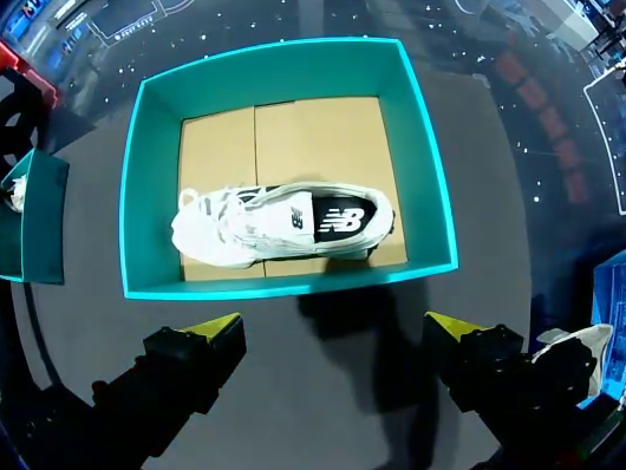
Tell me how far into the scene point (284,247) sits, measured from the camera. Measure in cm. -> About 25.9 cm.
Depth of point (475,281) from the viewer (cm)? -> About 35.2 cm.
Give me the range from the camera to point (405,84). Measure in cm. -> About 25.7 cm.
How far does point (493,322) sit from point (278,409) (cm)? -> About 40.3 cm.
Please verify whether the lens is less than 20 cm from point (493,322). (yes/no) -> No.
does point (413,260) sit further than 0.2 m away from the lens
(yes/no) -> Yes.
